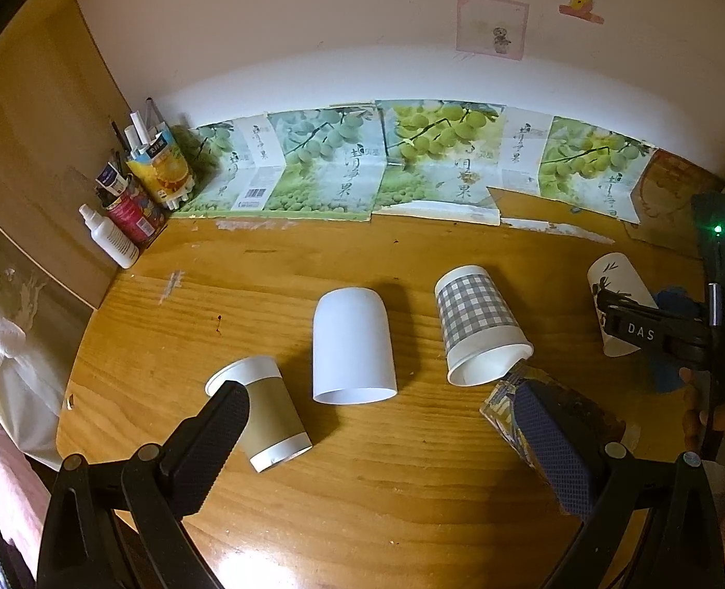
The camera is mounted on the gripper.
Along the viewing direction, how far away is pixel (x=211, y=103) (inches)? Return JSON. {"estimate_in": 14.3}
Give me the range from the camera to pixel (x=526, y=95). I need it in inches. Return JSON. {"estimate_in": 10.6}
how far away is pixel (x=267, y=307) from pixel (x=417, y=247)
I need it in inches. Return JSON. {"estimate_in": 6.9}
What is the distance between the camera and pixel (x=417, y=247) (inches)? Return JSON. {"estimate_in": 13.4}
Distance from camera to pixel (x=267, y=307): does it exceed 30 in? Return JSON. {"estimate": false}
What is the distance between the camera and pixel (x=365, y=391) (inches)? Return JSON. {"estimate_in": 10.5}
